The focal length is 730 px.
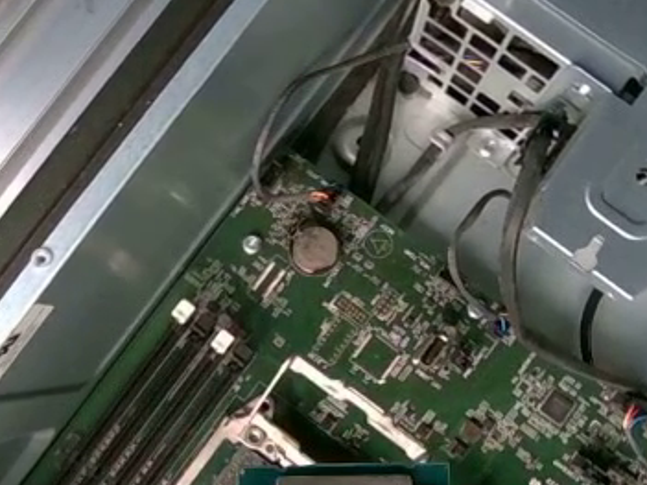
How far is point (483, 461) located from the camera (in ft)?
1.00

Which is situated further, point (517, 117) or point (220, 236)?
point (220, 236)

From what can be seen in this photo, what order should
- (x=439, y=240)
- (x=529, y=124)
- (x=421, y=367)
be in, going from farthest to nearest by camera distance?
(x=439, y=240), (x=421, y=367), (x=529, y=124)

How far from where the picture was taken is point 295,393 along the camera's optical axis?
1.014 feet

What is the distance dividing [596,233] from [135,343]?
189 mm

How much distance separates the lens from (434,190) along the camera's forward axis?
336 mm

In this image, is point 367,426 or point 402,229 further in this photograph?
point 402,229

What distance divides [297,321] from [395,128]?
0.334ft

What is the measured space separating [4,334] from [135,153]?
5.2cm

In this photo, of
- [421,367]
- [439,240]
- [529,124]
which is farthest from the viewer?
[439,240]

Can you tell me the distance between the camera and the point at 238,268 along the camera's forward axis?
0.32m

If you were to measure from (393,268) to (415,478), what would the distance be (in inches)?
6.51

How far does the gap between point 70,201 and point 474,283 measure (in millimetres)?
199

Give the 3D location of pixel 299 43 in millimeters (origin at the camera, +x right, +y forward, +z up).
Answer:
(-8, 258, 69)

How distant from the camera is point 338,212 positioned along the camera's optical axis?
0.32 m

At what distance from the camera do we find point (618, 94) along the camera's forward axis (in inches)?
9.67

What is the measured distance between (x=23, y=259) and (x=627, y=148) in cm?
18.7

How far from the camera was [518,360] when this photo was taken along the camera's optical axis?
0.31m

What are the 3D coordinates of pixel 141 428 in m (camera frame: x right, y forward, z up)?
(-0.078, 0.306, -0.080)

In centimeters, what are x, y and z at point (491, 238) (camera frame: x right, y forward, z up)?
(7.5, 33.1, 0.1)

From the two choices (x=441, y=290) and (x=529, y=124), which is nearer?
(x=529, y=124)

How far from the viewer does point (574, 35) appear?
0.25 meters

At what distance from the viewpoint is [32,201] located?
16.9 centimetres
